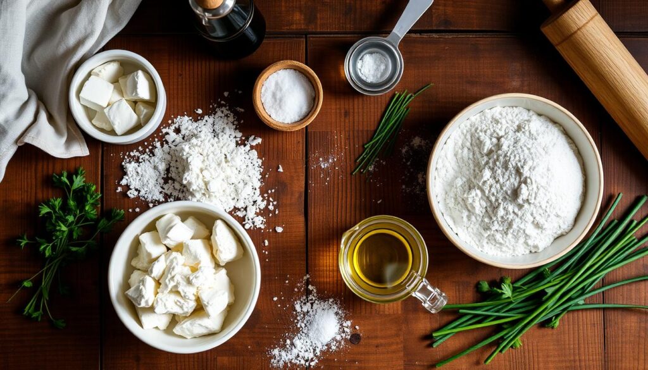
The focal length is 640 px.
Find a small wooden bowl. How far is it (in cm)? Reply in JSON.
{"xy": [261, 104], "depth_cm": 67.3}
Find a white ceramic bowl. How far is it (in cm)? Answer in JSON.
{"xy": [588, 166], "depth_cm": 65.7}
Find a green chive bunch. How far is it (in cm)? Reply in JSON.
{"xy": [386, 130], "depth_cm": 69.4}
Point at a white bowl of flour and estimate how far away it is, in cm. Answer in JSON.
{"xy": [515, 181], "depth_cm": 62.8}
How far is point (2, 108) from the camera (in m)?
0.65
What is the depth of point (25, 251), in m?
0.69
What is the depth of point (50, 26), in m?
0.69
